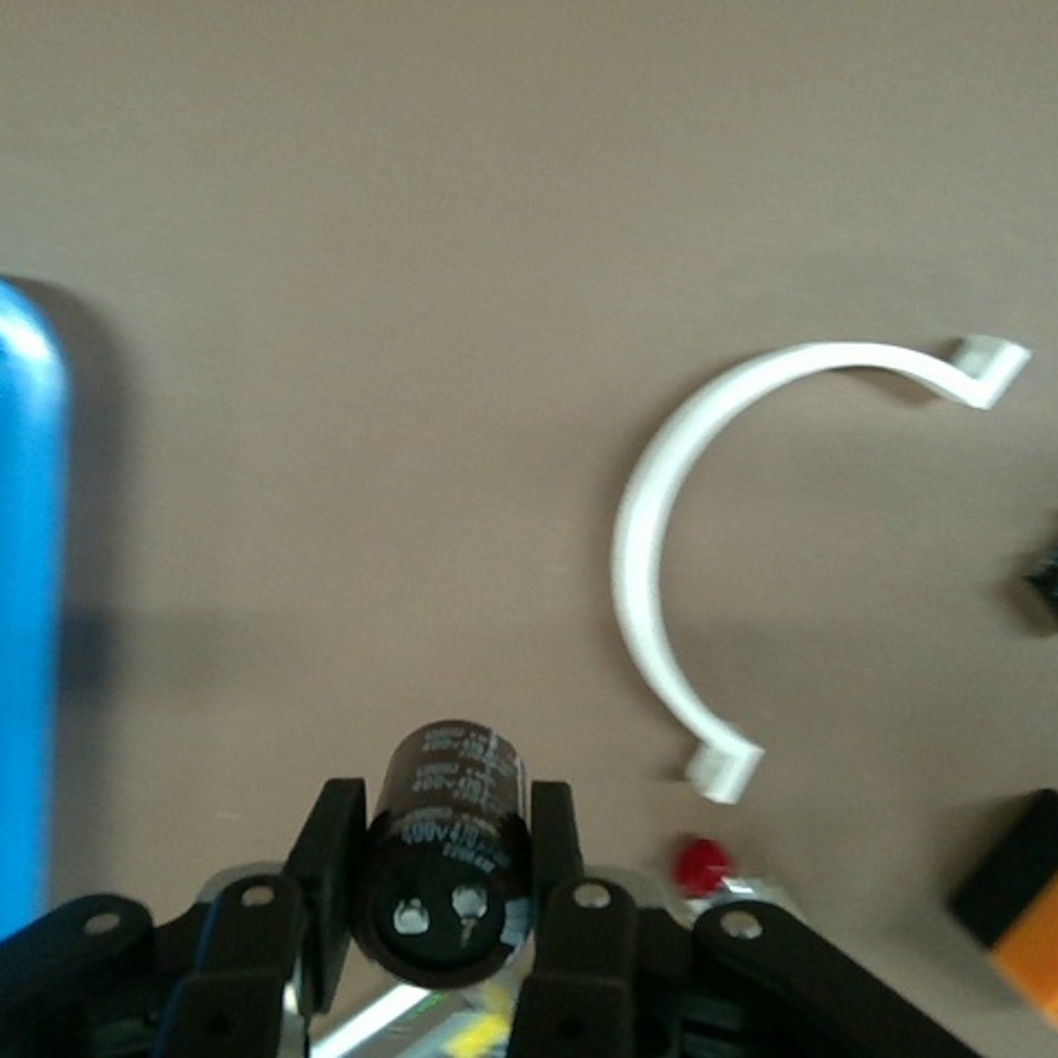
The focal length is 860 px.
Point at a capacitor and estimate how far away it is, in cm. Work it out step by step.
Pixel: (439, 915)
Opposite edges: (364, 855), (527, 855)
Size in pixels = 527 - 364 = 163 px
Physical size: about 2.7 cm
Depth = focal length * physical size / size in pixels = 860 * 2.7 / 163 = 14.2 cm
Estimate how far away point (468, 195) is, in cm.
29.6
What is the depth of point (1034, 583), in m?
0.333
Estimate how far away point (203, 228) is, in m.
0.291
